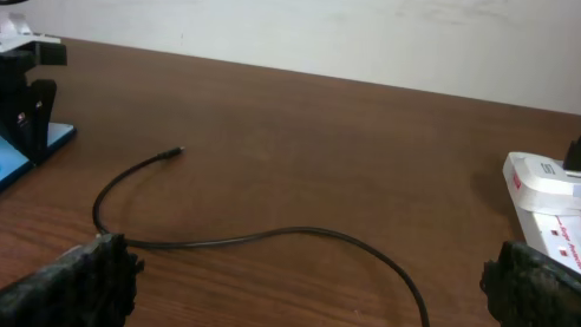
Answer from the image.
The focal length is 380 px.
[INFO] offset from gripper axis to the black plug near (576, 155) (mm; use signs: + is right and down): [+230, +101]
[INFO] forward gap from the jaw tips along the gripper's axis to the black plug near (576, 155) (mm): 222
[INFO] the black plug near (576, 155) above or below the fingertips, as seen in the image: above
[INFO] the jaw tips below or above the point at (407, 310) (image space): above
